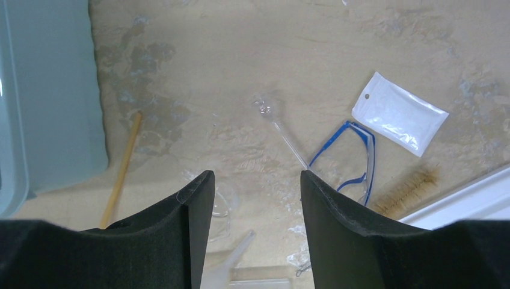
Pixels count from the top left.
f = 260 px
To center the gripper on the bristle brush, go left or right?
right
To center the gripper on the white pouch, go left or right?
right
To center the gripper on the blue-framed goggles, go left or right?
right
Exercise: find the lateral displacement from the fingertips to the bulb. Report lengths in centimeters. Use signs: + is left.
-0.9
